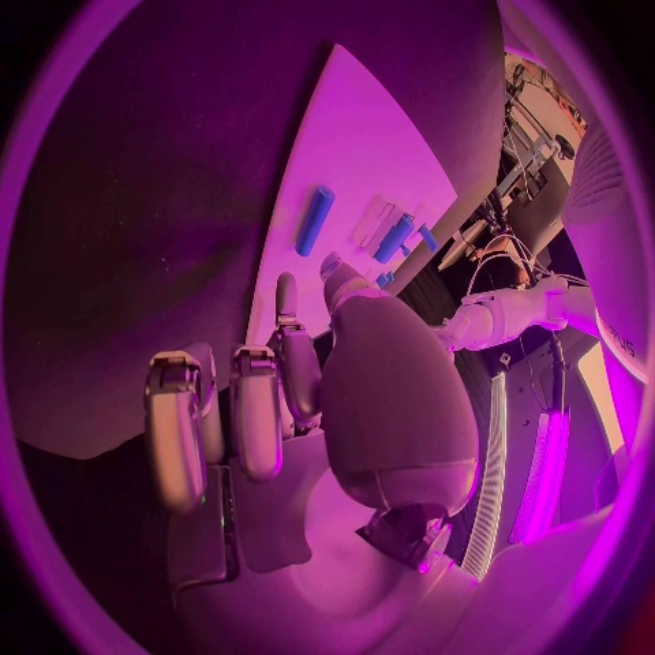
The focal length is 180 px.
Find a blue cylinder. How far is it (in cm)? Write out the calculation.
Position in the image: (324, 198)
Endpoints: (298, 252), (328, 188)
Size in the image = √((328 - 298)² + (252 - 188)²) = 71 px
True size ≈ 4.7 cm
Distance = focal length × true size / size in the image = 180 × 4.7 / 71 = 11.9 cm
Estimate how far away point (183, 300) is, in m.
0.124
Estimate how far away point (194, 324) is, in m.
0.152
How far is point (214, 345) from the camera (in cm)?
20.0
